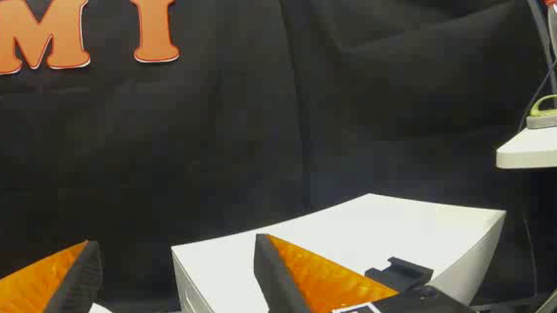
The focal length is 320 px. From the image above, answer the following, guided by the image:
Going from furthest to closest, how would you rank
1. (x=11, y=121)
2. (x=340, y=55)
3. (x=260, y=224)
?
(x=260, y=224)
(x=340, y=55)
(x=11, y=121)

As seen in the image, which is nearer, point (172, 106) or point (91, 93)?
point (91, 93)

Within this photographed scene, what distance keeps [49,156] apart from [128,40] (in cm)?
62.0

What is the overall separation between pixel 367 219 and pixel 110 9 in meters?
1.239

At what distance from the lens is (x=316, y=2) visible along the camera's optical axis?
4.155 feet

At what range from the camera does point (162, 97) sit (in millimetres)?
1191

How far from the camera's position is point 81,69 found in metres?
1.006

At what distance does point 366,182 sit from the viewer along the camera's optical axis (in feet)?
4.238

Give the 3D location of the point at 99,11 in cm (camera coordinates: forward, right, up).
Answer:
(100.7, -67.8, 66.1)

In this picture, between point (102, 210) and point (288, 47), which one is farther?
point (288, 47)

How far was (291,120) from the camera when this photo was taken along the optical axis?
4.836ft

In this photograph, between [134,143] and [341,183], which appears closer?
[134,143]

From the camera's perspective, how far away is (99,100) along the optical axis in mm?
1062

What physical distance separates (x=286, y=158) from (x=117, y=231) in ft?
2.693

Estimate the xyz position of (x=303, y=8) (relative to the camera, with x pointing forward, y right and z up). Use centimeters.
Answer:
(132.8, 15.5, 75.0)

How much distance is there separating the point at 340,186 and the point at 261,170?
0.359 metres

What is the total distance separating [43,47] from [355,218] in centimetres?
123.8

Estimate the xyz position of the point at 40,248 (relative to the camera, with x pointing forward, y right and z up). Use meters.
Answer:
(1.018, -0.923, -0.486)

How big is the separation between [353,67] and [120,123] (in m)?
0.951

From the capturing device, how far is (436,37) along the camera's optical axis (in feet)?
3.052

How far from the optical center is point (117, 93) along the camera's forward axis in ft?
3.592

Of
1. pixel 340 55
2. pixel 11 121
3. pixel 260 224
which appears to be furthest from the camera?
pixel 260 224

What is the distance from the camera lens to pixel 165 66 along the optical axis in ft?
3.876
